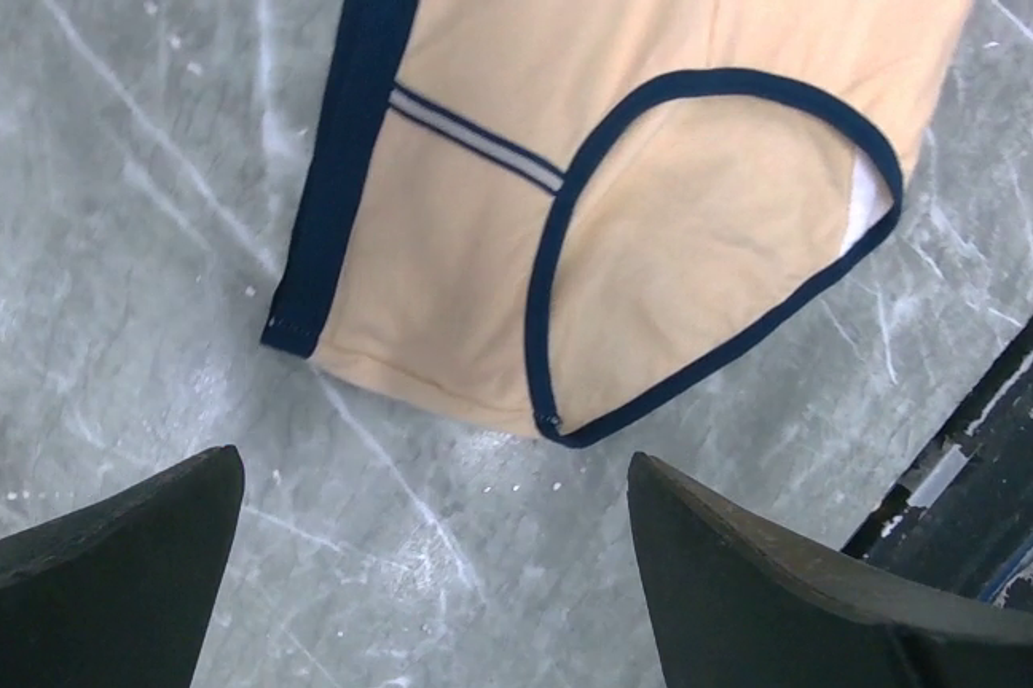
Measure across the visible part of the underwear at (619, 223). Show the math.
Actual size ≈ 20.9 cm
Edge pixels: (295, 223), (896, 223)
Size in pixels = 896 − 295 = 601 px
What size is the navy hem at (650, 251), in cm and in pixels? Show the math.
Actual size ≈ 13.5 cm
Edge pixels: (525, 350), (842, 102)
Size in pixels = √((842 − 525)² + (350 − 102)²) = 402 px
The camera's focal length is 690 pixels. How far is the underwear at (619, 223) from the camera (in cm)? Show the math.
Depth = focal length × actual size ÷ size in pixels = 690 × 20.9 ÷ 601 = 24.0 cm
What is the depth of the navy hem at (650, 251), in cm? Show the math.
Depth = focal length × actual size ÷ size in pixels = 690 × 13.5 ÷ 402 = 23.2 cm
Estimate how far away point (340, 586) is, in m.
0.246
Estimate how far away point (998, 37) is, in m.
0.243
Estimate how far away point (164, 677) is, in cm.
11.2
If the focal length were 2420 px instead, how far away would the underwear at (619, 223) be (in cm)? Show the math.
Depth = focal length × actual size ÷ size in pixels = 2420 × 20.9 ÷ 601 = 84.2 cm
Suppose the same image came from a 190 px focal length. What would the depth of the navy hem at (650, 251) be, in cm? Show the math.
Depth = focal length × actual size ÷ size in pixels = 190 × 13.5 ÷ 402 = 6.4 cm
